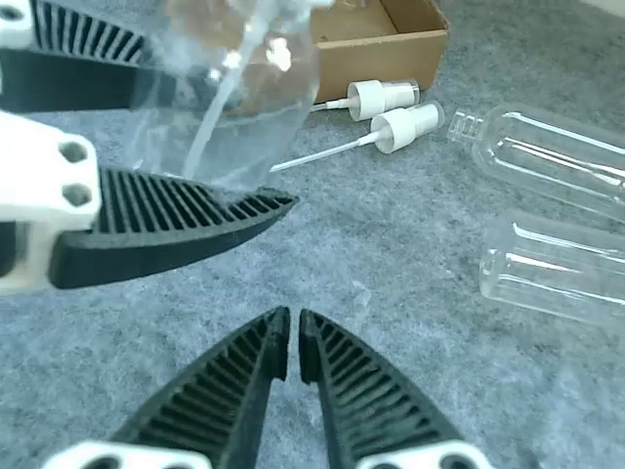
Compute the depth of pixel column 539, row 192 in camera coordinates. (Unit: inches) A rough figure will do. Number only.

10

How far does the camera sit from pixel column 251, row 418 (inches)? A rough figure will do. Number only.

4

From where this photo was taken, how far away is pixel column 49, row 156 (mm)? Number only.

84

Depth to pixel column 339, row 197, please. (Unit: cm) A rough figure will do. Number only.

25

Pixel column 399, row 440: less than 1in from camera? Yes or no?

No

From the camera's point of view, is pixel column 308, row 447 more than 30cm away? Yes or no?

No

